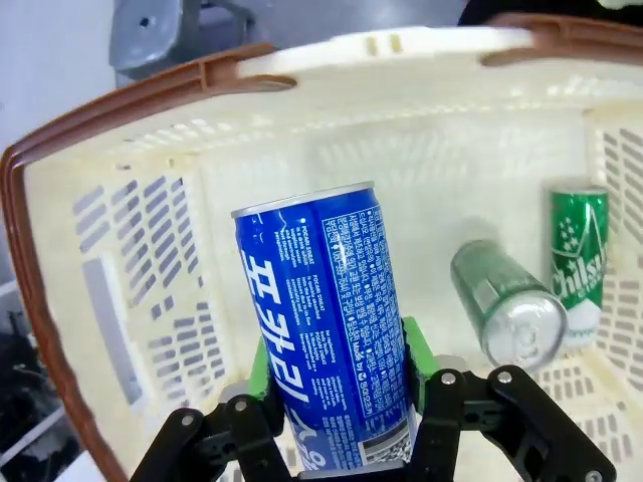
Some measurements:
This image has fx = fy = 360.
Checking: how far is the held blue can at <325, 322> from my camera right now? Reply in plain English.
Depth: 11 cm.
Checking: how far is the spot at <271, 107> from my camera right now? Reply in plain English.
Depth: 16 cm.
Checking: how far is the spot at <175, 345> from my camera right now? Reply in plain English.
Depth: 27 cm.
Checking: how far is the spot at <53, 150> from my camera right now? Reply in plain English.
Depth: 13 cm.
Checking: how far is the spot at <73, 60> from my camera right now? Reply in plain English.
Depth: 117 cm.
